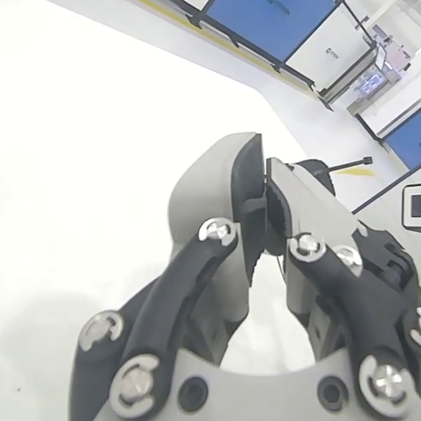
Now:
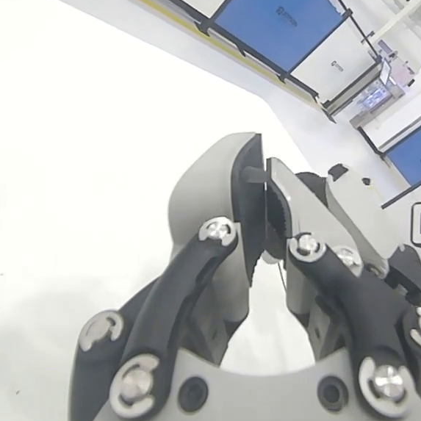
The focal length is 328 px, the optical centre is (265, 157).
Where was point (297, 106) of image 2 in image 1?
[293, 95]
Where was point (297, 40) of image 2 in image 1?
[291, 28]
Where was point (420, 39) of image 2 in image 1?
[415, 22]
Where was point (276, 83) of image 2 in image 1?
[271, 73]
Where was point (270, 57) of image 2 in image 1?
[264, 47]
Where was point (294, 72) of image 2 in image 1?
[288, 61]
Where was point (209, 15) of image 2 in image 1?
[200, 7]
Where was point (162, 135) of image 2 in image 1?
[154, 133]
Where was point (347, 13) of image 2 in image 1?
out of view
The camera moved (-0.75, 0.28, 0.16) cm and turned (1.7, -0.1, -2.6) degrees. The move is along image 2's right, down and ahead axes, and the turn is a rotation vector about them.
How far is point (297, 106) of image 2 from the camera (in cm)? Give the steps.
Match in image 1: (293, 95)
Lens distortion: small
Without the rotation = (293, 95) rotated by (-1.7, 0.1, 2.6) degrees = (296, 106)
Shift in x = 296 - 297 = -1 px, too small to triangulate
Depth by eye ≈ 321.2 cm
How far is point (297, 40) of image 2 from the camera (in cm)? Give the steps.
Match in image 1: (291, 28)
Lens distortion: small
Without the rotation = (291, 28) rotated by (-1.7, 0.1, 2.6) degrees = (297, 40)
Shift in x = 297 - 297 = 0 px, too small to triangulate
Depth by eye ≈ 299.3 cm
